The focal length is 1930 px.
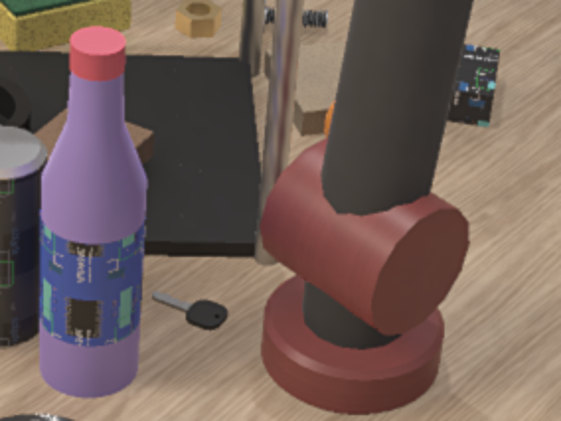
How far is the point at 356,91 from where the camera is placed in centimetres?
108.8

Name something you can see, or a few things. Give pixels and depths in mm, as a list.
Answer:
- key (196, 311): 1240 mm

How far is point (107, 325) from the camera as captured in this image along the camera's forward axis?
1.142 m

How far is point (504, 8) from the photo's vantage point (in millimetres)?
1602

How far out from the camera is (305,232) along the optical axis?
113.7cm

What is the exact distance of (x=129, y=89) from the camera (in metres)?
1.432

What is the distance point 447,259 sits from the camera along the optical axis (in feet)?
3.777

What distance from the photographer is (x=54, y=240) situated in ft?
3.650
